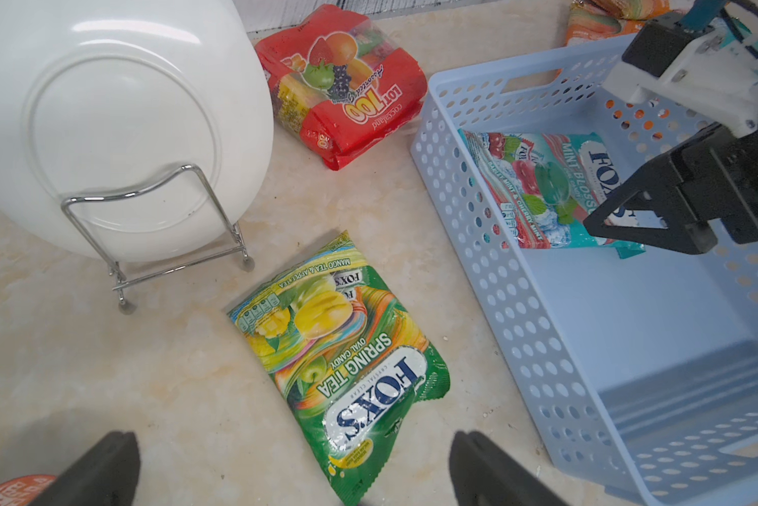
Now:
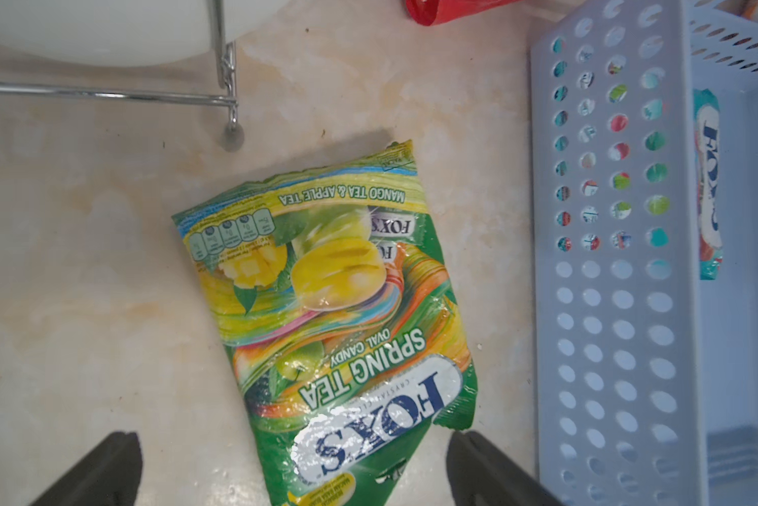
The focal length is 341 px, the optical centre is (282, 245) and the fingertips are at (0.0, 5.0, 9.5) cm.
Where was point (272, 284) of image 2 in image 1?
[286, 331]
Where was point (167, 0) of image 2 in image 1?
[204, 222]
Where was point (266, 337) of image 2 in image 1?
[290, 361]
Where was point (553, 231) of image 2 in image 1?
[462, 247]
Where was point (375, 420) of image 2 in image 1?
[371, 396]
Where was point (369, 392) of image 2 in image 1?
[361, 379]
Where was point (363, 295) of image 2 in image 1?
[340, 321]
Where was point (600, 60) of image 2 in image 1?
[436, 150]
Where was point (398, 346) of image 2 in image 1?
[373, 347]
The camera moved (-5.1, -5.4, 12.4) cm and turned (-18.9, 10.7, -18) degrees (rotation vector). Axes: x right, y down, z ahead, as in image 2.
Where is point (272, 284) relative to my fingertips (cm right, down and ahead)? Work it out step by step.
Same point in image 1: (286, 331)
Lens distortion: small, but non-square pixels can throw off triangulation
Estimated depth ≈ 16.3 cm
Right of the camera = (x - centre x) * depth / focal length = (272 - 282) * 16.3 / 341 = -0.5 cm
Down from the camera = (y - centre y) * depth / focal length = (284 - 245) * 16.3 / 341 = 1.9 cm
From the fingertips = (right, down, depth) - fingertips = (-0.5, 1.9, 16.3) - (0.0, 5.0, 9.5) = (-0.5, -3.1, 6.8) cm
Would the fingertips close on that exact spot? no
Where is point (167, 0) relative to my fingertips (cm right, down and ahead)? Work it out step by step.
Same point in image 1: (204, 222)
Lens distortion: small, but non-square pixels can throw off triangulation
Estimated depth ≈ 10.0 cm
Right of the camera ≈ -3.4 cm
Down from the camera ≈ -6.8 cm
From the fingertips = (right, down, depth) - fingertips = (-3.4, -6.8, 10.0) - (0.0, 5.0, 9.5) = (-3.4, -11.8, 0.5) cm
Would the fingertips close on that exact spot? no
